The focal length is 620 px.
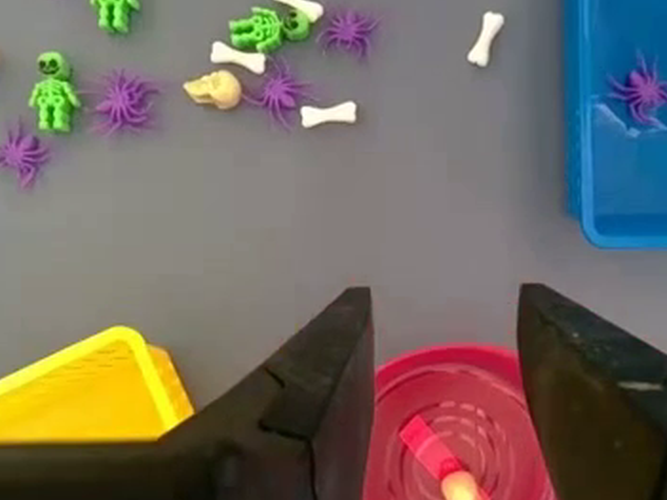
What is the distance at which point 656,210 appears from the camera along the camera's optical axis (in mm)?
264

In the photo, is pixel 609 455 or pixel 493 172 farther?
pixel 493 172

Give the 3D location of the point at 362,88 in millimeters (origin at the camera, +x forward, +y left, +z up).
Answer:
(277, -13, 73)

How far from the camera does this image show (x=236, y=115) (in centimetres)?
28.1

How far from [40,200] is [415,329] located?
176mm

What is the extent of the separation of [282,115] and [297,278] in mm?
74

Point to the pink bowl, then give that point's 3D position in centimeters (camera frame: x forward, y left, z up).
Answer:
(464, 445), at (26.9, -5.7, -8.5)

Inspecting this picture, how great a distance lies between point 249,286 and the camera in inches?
10.99

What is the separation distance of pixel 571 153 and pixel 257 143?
0.450ft

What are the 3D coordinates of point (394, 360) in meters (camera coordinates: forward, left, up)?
(0.259, -0.026, -0.045)

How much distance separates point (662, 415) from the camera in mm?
61

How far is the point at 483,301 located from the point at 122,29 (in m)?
0.20

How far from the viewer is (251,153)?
0.919ft

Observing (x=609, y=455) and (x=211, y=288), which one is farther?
(x=211, y=288)

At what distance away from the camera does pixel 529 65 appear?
27.2 cm

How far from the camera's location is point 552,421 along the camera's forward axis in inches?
3.47

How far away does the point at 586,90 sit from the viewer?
0.704 ft
